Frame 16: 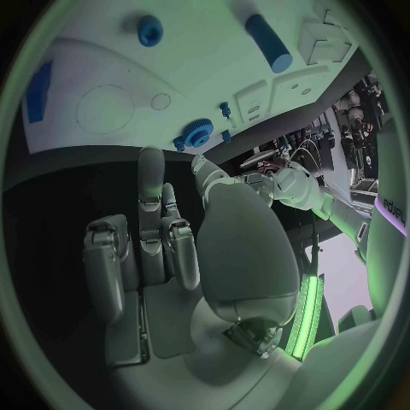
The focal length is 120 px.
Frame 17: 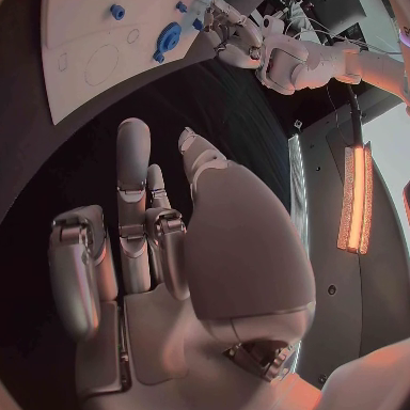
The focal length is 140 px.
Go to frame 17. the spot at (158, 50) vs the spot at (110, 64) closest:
The spot at (110, 64).
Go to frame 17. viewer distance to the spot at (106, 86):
7 inches.
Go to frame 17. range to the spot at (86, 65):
5 inches.
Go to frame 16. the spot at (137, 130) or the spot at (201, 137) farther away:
The spot at (201, 137).
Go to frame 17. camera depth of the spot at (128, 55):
7 inches.
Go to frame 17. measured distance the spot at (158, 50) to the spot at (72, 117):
8 inches.
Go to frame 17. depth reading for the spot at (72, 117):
7 inches.
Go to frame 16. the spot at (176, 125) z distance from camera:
7 inches.
